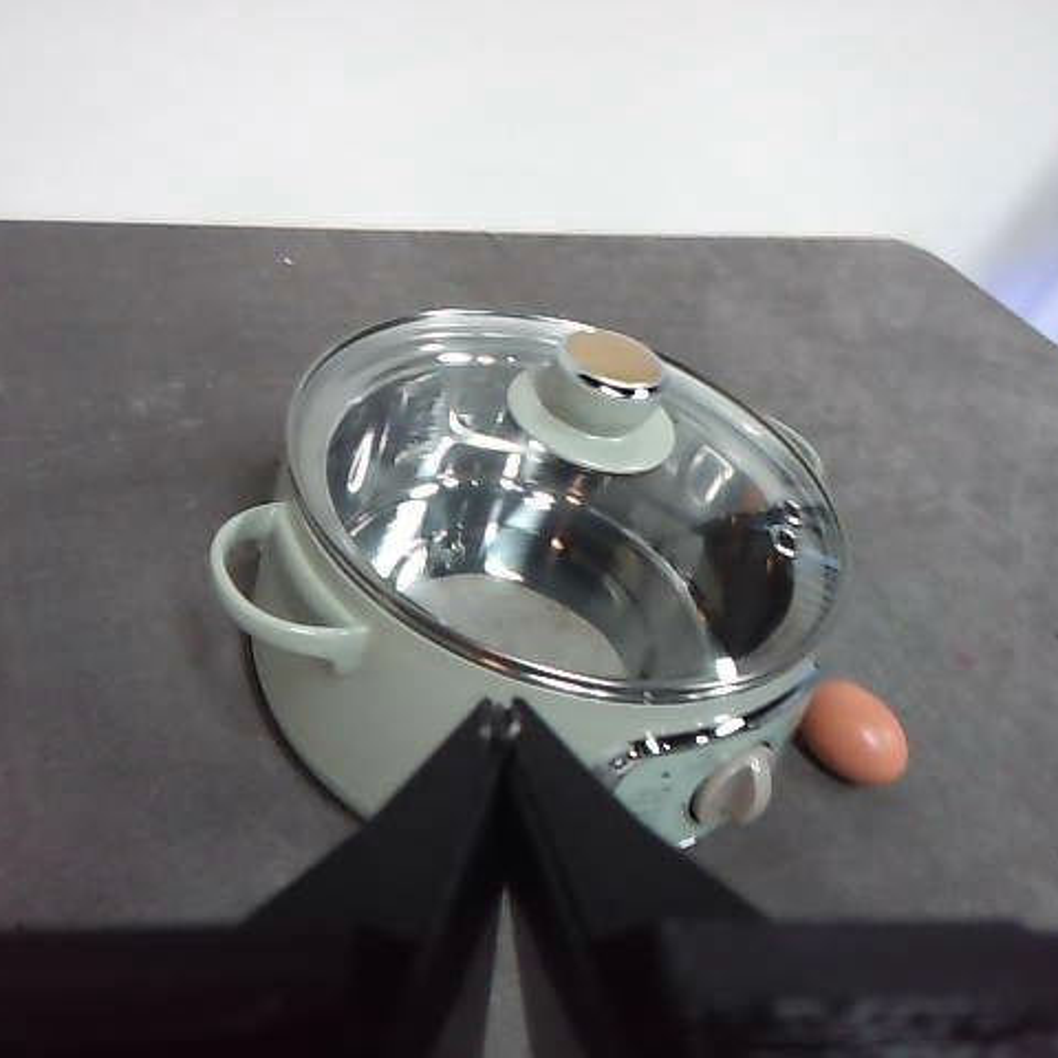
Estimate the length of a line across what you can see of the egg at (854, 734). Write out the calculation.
True span ≈ 4.3 cm
Edge pixels: (824, 765), (885, 704)
Apparent span = √((885 − 824)² + (765 − 704)²) = 86 px
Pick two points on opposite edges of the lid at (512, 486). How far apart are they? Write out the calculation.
True span ≈ 23.2 cm
Edge pixels: (292, 413), (833, 593)
Apparent span = √((833 − 292)² + (593 − 413)²) = 570 px
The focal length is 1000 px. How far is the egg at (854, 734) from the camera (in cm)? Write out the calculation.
Distance = focal length × true span / apparent span = 1000 × 4.3 / 86 = 50.0 cm
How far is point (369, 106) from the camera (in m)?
0.797
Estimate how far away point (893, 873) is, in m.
0.482
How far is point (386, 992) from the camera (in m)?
0.065
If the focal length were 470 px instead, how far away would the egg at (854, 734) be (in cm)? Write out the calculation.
Distance = focal length × true span / apparent span = 470 × 4.3 / 86 = 23.5 cm
